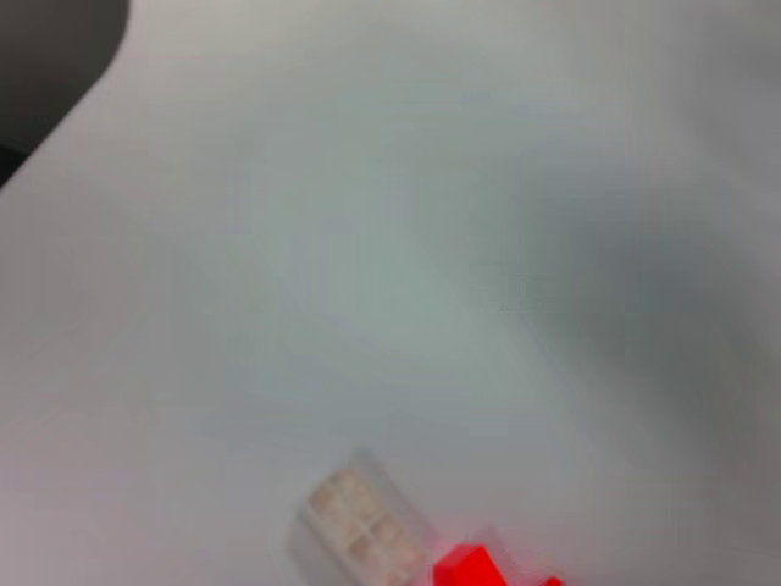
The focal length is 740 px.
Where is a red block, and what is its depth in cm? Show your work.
Location: (467, 567)
Edges: (435, 565), (493, 565)
Apparent span = 493 - 435 = 58 px
Actual span ≈ 1.5 cm
Distance = focal length × actual span / apparent span = 740 × 1.5 / 58 = 19.1 cm
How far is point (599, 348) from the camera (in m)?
0.23
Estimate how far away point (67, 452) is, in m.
0.17
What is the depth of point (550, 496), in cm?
20.5
